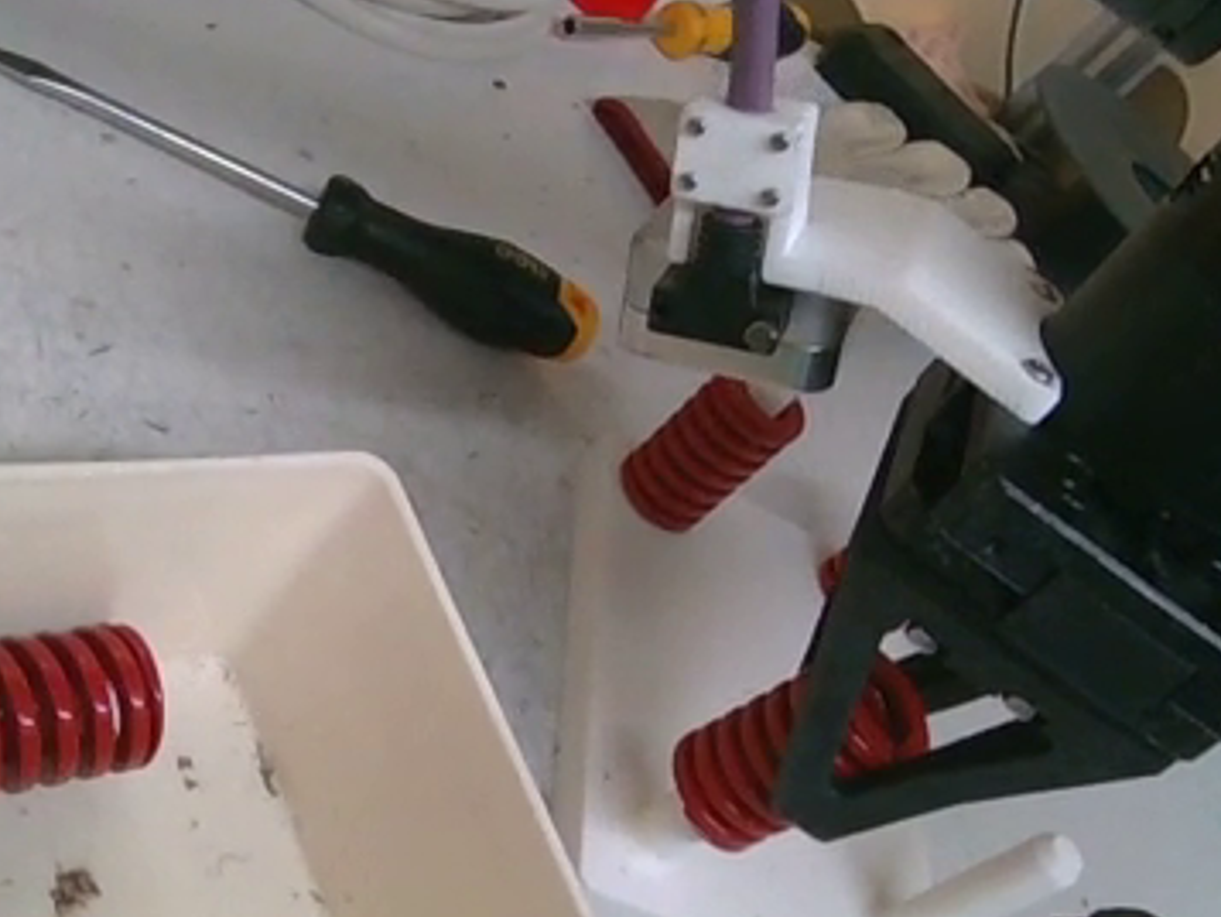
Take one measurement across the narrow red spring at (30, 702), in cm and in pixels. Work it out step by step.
Real size ≈ 2.8 cm
Edge pixels: (19, 639), (45, 783)
Apparent size = √((45 − 19)² + (783 − 639)²) = 146 px
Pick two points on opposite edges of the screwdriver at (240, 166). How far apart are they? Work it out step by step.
Real size ≈ 19.2 cm
Edge pixels: (12, 52), (591, 341)
Apparent size = √((591 − 12)² + (341 − 52)²) = 647 px
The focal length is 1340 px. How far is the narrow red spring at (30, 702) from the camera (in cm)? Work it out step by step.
Distance from the camera = focal length × real size ÷ apparent size = 1340 × 2.8 ÷ 146 = 25.7 cm
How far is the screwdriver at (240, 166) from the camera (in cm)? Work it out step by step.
Distance from the camera = focal length × real size ÷ apparent size = 1340 × 19.2 ÷ 647 = 39.8 cm
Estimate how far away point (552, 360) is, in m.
0.435
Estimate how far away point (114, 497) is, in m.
0.243
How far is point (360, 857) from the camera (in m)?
0.278
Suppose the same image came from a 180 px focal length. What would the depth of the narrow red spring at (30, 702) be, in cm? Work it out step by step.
Distance from the camera = focal length × real size ÷ apparent size = 180 × 2.8 ÷ 146 = 3.5 cm
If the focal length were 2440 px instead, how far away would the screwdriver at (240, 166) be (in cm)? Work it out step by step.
Distance from the camera = focal length × real size ÷ apparent size = 2440 × 19.2 ÷ 647 = 72.4 cm
